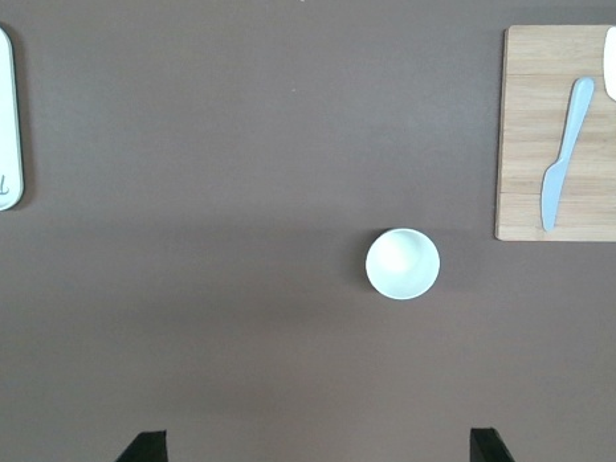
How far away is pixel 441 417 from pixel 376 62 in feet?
1.45

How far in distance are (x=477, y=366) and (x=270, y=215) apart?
0.32m

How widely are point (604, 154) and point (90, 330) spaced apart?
0.66m

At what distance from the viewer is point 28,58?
632 mm

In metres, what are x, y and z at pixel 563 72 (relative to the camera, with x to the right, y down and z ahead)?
(0.283, -0.176, 0.549)

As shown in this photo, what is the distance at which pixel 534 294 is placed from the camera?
599 millimetres

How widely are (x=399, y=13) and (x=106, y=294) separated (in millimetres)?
488

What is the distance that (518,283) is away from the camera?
60.0 centimetres

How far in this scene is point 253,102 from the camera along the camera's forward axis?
23.93 inches

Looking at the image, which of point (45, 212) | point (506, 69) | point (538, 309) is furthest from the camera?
point (45, 212)

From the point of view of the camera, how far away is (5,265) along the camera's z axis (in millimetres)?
673

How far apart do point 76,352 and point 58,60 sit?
1.181ft

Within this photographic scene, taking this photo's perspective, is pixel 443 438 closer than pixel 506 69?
No

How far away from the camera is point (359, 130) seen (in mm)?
598

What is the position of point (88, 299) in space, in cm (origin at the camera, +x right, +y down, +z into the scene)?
(-27.6, 8.7, 66.7)

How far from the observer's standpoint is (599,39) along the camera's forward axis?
540 millimetres

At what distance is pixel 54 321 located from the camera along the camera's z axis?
2.219 feet

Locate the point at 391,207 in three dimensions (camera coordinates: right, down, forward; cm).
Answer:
(10.0, -2.8, 60.6)

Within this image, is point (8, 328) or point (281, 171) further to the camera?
point (8, 328)

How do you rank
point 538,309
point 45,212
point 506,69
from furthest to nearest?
point 45,212, point 538,309, point 506,69

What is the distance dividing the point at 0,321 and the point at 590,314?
0.74 m

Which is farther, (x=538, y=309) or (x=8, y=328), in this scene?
(x=8, y=328)

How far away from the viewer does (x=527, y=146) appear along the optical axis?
0.56 meters
